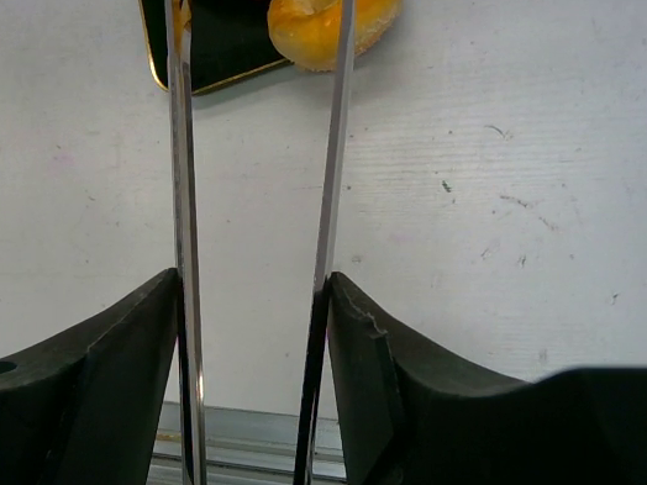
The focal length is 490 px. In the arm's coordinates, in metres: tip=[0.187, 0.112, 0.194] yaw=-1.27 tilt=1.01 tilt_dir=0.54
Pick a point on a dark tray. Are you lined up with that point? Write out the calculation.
Dark tray: pixel (232, 49)
Where the gripper would land, going straight down: (362, 277)
Offset right in the image ≈ -0.092 m
Offset up in the image ≈ 0.166 m
Image right, in the arm's axes = (cos(yaw), sin(yaw)) = (cos(-1.27), sin(-1.27)) = (0.296, -0.955)
Image up, in the arm's axes = (-sin(yaw), cos(yaw)) = (0.955, 0.296)
Move = offset right · image right + offset up · image up = -0.092 · (0.296, -0.955) + 0.166 · (0.955, 0.296) = (0.131, 0.137) m
New position = tip + move = (0.187, 0.112) + (0.131, 0.137) = (0.318, 0.249) m
Distance to move = √(0.131² + 0.137²) = 0.190 m
Lined up (within 0.02 m)? 0.190 ≥ 0.02, so no
